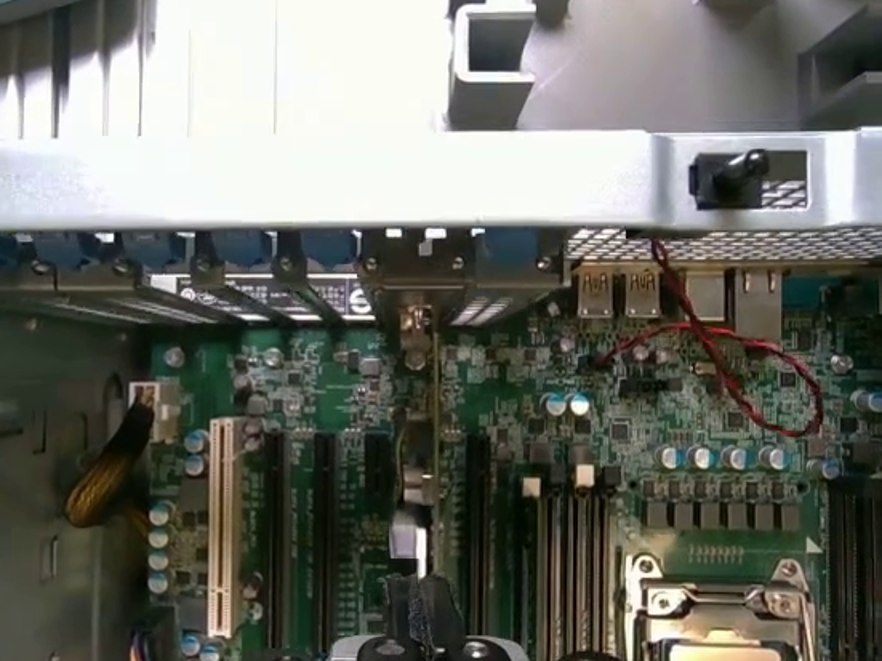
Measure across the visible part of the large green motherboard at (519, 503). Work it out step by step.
Physical size ≈ 27.4 cm
Endpoints: (152, 481), (828, 522)
Apparent size = √((828 - 152)² + (522 - 481)²) = 677 px
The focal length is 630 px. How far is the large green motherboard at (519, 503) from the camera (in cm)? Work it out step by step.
Distance = focal length · physical size / apparent size = 630 · 27.4 / 677 = 25.5 cm
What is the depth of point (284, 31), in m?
0.284
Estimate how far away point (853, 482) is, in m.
0.241
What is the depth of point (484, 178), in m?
0.108
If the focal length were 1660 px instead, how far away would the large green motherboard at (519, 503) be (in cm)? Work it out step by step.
Distance = focal length · physical size / apparent size = 1660 · 27.4 / 677 = 67.2 cm
